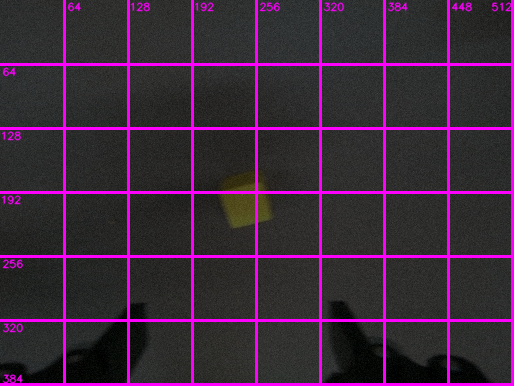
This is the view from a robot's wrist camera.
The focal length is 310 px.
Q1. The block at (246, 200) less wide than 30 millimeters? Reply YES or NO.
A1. NO

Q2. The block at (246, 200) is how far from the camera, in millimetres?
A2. Roughly 353 millimeters from the viewpoint.

